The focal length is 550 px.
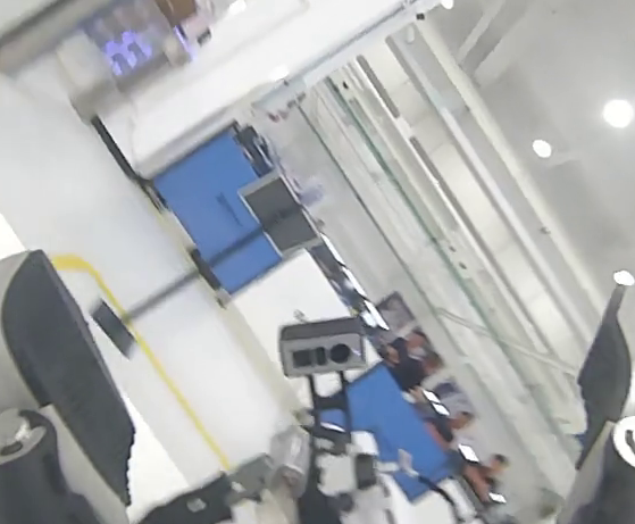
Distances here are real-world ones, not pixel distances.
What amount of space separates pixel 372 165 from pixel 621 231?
2713 mm

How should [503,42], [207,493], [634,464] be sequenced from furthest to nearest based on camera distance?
[503,42] → [207,493] → [634,464]

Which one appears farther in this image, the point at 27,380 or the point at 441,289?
the point at 441,289

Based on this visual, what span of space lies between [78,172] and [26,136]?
442 millimetres

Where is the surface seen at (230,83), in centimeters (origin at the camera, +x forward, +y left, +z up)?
(410.3, 65.9, 134.7)

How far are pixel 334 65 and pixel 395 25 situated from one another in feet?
1.871

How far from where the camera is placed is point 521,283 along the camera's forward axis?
612.5 cm

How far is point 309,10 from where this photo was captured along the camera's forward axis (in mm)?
3990

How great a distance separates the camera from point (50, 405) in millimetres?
83

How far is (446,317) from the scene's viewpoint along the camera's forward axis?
6.330 m

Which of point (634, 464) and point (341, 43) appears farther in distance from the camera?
point (341, 43)

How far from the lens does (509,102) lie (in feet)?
18.410

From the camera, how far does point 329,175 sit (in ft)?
20.356

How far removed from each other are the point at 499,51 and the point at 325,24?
2.285m

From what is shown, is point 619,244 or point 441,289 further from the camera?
point 441,289

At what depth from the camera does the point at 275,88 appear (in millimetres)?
4217

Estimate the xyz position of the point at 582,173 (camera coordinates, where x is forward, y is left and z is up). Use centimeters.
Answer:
(531.9, -266.0, 89.2)

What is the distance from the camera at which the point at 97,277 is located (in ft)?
9.004

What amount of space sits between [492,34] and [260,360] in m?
3.874

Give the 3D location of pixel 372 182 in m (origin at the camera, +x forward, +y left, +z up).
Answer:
(6.226, -0.632, 0.910)

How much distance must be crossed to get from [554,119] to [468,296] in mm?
2183

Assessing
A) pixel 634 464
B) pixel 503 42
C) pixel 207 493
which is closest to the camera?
pixel 634 464

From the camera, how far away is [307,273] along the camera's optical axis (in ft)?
13.561
